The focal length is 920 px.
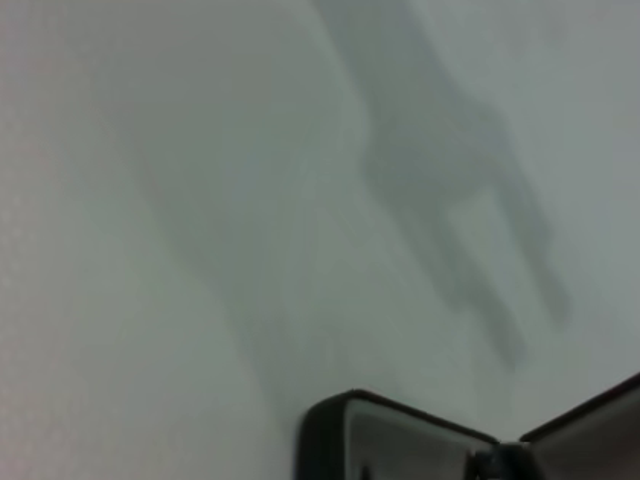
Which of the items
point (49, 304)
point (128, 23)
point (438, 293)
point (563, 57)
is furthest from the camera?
point (563, 57)

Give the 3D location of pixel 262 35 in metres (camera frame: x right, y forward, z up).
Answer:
(-0.016, 0.270, 0.059)

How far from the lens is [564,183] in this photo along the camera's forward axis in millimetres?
372

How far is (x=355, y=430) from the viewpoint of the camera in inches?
8.69

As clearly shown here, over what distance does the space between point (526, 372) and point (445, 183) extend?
0.226 ft

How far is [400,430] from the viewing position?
23.2 centimetres

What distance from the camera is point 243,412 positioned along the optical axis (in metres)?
0.215

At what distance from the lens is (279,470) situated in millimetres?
216

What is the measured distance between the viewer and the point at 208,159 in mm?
236

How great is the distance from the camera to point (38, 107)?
20.5 centimetres

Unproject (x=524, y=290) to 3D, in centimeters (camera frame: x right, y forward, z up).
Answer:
(7.2, 32.2, -1.8)

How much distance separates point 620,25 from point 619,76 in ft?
0.139

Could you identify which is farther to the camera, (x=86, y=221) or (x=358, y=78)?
(x=358, y=78)

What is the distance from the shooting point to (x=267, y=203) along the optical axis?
0.246 meters

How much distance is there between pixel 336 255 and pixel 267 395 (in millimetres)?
53

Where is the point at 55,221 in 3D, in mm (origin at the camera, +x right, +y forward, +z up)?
(-56, 197, 4)

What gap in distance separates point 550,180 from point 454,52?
0.213 ft

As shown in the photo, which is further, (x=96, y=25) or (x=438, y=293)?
(x=438, y=293)

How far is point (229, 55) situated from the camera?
25.6 cm

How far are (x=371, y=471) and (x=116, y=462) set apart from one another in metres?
0.064

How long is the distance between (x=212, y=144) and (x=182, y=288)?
0.044 meters

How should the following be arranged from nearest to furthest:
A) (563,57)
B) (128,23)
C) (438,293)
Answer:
(128,23) → (438,293) → (563,57)

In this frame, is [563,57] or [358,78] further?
[563,57]
